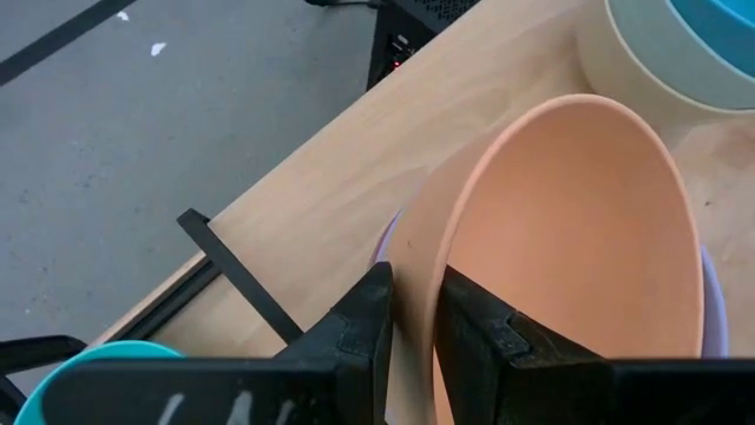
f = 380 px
- The cyan-blue bowl near x=720, y=19, left or right of the fingertips, and how much in centimeters? Format: JSON Count right as positive.
- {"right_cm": 16}
- Determine, in the wrist camera frame, whether the TCP must shift up or down to point straight at the cyan-blue bowl near x=720, y=19. Format: JSON
- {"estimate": "up"}
- Would moving the gripper 5 centimeters in its pointing direction leave it still before the cyan-blue bowl near x=720, y=19? Format: JSON
- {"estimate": true}
